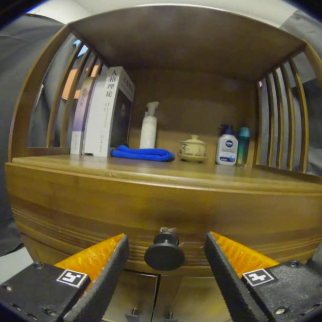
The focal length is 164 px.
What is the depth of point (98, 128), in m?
0.344
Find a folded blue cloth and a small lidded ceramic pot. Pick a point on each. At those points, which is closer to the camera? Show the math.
Folded blue cloth: at (143, 153), depth ≈ 36.6 cm
Small lidded ceramic pot: at (193, 147), depth ≈ 42.6 cm
Comparison: 36.6 < 42.6
Answer: folded blue cloth
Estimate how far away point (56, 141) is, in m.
0.319
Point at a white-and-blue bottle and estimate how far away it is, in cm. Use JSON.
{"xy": [227, 146], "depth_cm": 46.2}
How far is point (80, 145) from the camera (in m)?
0.351
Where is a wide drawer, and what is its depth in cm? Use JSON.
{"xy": [169, 210], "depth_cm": 16.3}
